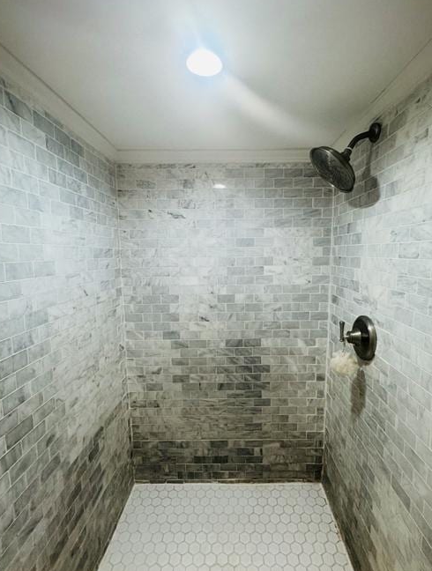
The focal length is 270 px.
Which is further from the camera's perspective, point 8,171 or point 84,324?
point 84,324

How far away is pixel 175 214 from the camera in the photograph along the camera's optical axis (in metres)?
1.92

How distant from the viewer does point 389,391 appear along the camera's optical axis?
115 cm

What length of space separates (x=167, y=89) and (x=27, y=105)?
559 mm

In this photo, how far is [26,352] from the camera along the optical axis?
1.08 m

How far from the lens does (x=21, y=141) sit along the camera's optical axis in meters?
1.08

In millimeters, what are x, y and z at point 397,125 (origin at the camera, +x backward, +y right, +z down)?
(-1085, 765, -673)

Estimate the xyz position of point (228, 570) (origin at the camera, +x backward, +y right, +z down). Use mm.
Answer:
(-1493, 77, 1606)

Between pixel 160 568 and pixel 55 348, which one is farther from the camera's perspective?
pixel 160 568

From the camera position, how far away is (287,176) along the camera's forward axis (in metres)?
1.86

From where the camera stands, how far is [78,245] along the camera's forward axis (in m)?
1.45

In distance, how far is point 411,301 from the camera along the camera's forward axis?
100 centimetres

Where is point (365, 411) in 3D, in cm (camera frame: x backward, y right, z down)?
(-136, 79, 66)

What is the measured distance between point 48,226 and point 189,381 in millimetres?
1393

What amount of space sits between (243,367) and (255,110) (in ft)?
5.34

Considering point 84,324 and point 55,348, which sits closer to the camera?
point 55,348

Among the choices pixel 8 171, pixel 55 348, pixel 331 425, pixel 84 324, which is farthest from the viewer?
pixel 331 425

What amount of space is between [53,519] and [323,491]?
5.84ft

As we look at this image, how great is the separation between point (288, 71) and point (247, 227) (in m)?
0.99

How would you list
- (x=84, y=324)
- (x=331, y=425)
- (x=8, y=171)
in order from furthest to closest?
(x=331, y=425) > (x=84, y=324) > (x=8, y=171)

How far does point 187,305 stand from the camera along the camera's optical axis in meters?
1.98

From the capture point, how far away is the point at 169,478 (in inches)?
83.2

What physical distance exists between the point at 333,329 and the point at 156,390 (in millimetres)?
1394
